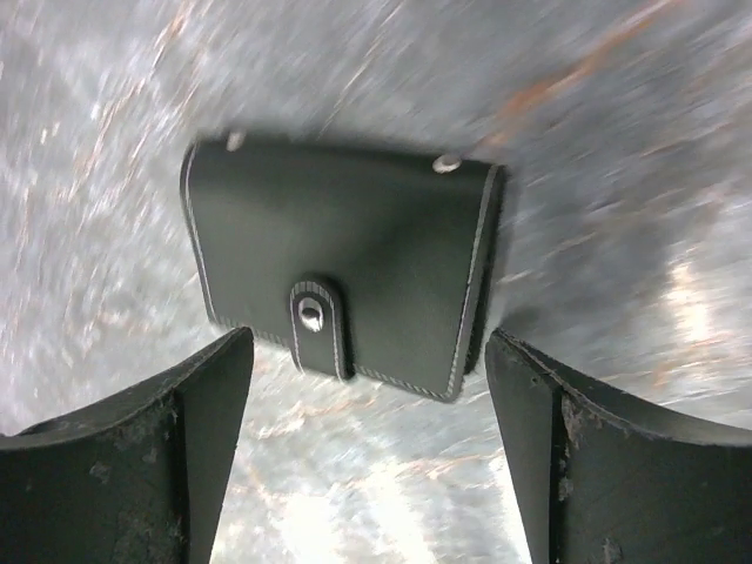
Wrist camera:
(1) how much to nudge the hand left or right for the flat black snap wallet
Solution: About 8 mm left, I think.
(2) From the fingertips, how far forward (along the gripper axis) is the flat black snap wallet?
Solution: Roughly 18 mm ahead of the tips.
